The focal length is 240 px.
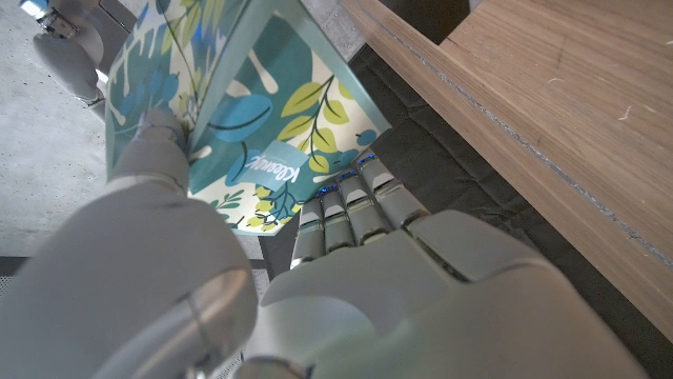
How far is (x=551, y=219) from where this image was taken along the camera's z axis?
0.488 m

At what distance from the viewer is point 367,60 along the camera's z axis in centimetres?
90.0

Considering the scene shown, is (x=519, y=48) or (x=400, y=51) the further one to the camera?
(x=400, y=51)

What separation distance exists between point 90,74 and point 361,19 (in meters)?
0.688

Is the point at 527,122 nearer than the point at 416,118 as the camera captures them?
Yes

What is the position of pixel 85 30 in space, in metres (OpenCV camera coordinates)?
(-0.285, -0.176, 0.274)

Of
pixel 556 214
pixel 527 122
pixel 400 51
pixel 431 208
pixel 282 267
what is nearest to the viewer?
pixel 527 122

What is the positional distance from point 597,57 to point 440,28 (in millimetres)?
122

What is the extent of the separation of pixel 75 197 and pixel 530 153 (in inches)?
55.55

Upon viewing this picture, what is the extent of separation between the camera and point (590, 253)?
0.432 m

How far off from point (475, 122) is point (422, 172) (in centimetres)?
23.3

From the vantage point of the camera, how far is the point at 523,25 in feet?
0.657

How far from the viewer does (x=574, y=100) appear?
0.209 m

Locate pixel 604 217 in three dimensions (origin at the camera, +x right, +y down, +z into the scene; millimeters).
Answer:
(352, 27, 305)

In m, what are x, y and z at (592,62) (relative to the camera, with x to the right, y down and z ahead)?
(0.187, -0.087, 0.169)

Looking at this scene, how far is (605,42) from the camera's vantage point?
0.152 metres

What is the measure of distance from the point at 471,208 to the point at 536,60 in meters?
0.450

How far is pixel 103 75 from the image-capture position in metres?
0.284

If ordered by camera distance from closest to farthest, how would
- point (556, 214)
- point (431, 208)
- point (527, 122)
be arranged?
1. point (527, 122)
2. point (556, 214)
3. point (431, 208)

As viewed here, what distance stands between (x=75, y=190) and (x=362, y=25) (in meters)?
1.181

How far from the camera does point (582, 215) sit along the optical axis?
0.356 meters

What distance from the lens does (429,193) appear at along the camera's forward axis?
671 millimetres

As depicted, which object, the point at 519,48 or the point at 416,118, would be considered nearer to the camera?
the point at 519,48
